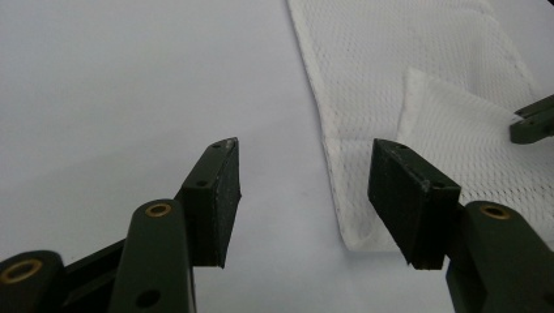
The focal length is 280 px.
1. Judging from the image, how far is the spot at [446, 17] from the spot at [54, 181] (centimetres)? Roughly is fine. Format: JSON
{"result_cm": 39}
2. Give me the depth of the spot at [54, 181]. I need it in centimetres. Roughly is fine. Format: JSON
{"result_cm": 15}
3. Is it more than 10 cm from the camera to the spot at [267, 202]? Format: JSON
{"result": true}
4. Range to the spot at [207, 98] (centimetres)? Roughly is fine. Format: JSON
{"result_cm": 19}
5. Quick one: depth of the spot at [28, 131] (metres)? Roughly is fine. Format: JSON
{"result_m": 0.15}
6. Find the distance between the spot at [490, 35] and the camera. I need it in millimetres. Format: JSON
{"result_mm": 330}
